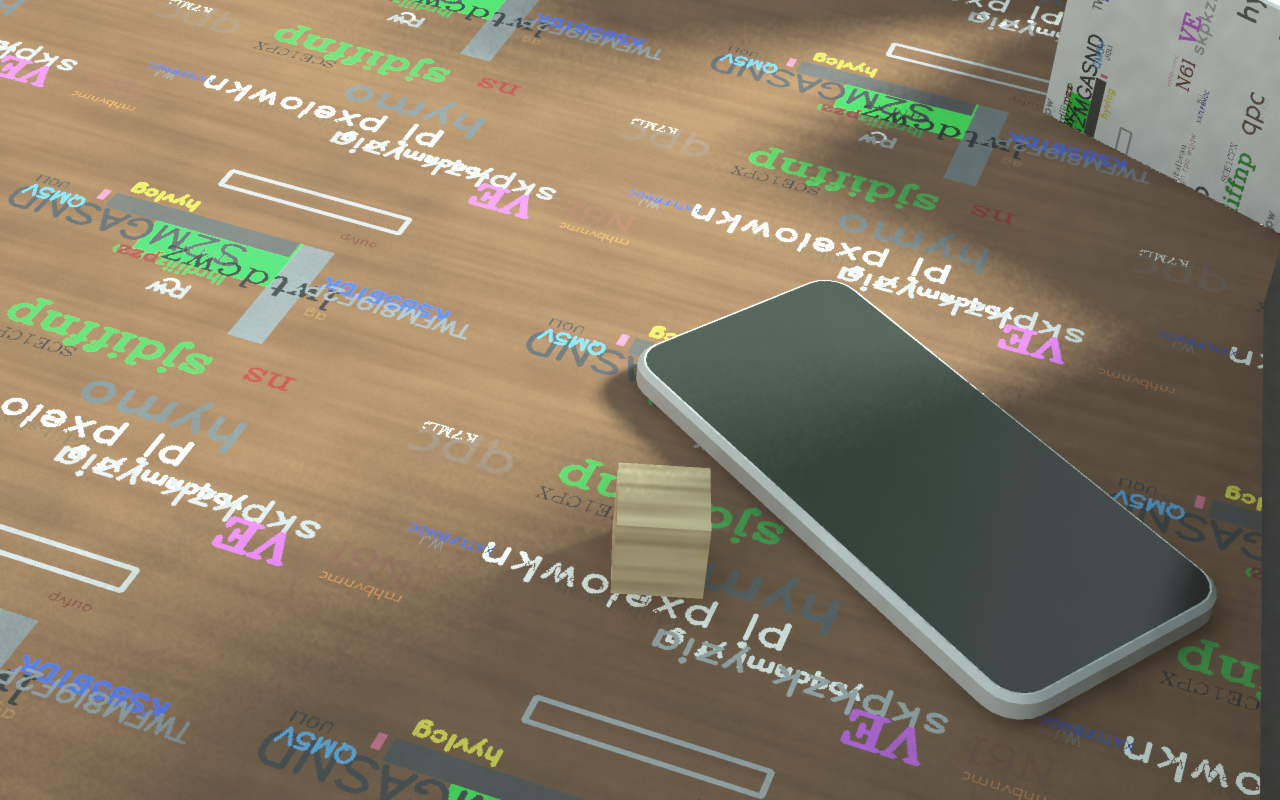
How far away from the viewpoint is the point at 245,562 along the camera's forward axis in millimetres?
555

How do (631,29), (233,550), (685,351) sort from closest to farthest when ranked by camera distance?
(233,550) < (685,351) < (631,29)

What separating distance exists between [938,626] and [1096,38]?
0.778 feet

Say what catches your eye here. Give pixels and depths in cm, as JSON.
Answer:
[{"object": "phone", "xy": [928, 497], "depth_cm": 57.8}]

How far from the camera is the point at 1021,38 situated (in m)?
0.767

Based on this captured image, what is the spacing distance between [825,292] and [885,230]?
0.157 feet

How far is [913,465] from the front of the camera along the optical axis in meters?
0.587

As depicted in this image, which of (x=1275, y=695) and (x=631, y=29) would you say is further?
(x=631, y=29)

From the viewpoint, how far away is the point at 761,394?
60.4cm

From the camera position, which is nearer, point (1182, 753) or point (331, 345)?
point (1182, 753)

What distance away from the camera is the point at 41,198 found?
25.99 inches

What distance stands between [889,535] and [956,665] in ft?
0.137

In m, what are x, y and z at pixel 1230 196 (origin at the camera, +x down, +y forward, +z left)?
(-0.060, 0.697, -0.174)

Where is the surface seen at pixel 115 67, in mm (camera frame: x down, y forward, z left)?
(-100, 714, 158)

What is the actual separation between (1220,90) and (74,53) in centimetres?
34.1

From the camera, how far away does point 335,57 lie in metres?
0.728

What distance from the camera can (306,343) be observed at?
61.9 centimetres

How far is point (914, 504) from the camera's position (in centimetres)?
57.6
